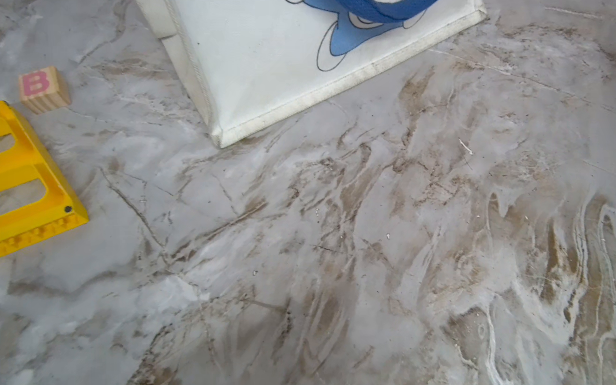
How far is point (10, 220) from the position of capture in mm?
251

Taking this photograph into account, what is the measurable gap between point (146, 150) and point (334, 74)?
17.4 centimetres

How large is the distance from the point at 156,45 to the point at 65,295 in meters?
0.232

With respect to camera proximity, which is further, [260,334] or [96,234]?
[96,234]

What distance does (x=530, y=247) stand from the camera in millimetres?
220

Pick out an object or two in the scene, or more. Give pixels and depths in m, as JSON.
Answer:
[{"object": "small wooden letter block", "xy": [44, 88], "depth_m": 0.312}, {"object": "bag", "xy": [275, 38], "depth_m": 0.252}]

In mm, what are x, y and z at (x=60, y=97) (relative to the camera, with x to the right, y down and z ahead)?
(-207, -73, 315)

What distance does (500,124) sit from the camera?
10.95 inches

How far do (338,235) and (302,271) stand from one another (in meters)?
0.037

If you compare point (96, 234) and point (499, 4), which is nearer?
point (96, 234)

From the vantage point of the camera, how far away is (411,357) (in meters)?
0.193

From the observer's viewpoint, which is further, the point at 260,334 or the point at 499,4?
the point at 499,4

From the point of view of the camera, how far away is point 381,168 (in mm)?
265

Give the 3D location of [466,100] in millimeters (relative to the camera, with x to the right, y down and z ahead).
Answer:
(153, -82, 294)

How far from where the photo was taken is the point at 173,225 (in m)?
0.257

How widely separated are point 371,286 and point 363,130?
0.436 feet

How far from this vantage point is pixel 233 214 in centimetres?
25.7

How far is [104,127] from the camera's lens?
30.8 cm
